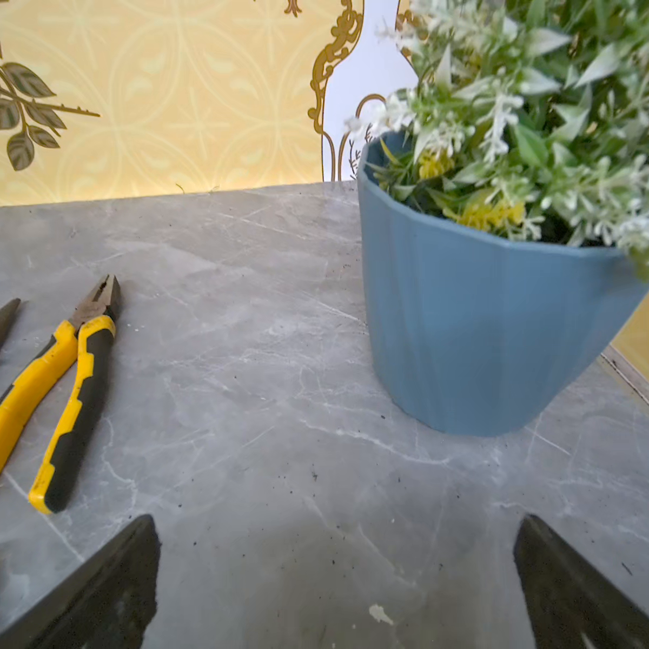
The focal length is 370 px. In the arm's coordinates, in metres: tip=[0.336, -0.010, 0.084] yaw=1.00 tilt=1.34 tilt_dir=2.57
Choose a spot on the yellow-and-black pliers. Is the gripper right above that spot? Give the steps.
Yellow-and-black pliers: at (86, 334)
Spot straight below the gripper: (331, 626)
Offset right in the picture ≈ -0.163 m
Offset up in the picture ≈ 0.140 m
Picture right, in the arm's axes = (cos(yaw), sin(yaw)) = (cos(1.00), sin(1.00)) = (0.540, 0.841)
Picture up, in the arm's axes = (-sin(yaw), cos(yaw)) = (-0.841, 0.540)
Move = offset right × picture right + offset up × picture up = -0.163 × (0.540, 0.841) + 0.140 × (-0.841, 0.540) = (-0.206, -0.061) m
Target = tip + move = (0.336, -0.010) + (-0.206, -0.061) = (0.130, -0.071) m
Length of the move = √((-0.206)² + (-0.061)²) = 0.215 m
Lined up (within 0.02 m)? 0.215 ≥ 0.02, so no
